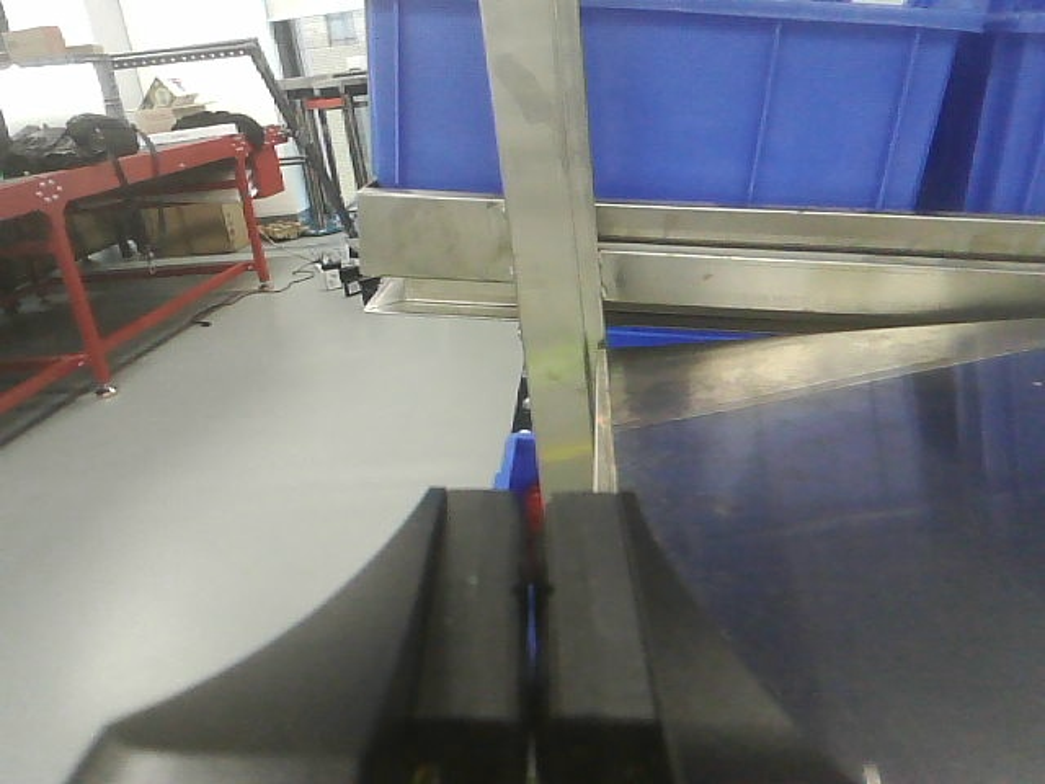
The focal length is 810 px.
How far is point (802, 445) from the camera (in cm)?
43.8
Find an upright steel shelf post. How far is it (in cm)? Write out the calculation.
Position in the image: (547, 244)
Opposite edges: (513, 250), (596, 240)
Size in the image = sqrt((596 - 513)^2 + (250 - 240)^2) = 84 px
Real size: about 6.1 cm
Distance = focal length * real size / size in the image = 810 * 6.1 / 84 = 58.8 cm
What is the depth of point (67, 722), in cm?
135.6
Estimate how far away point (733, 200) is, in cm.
65.3
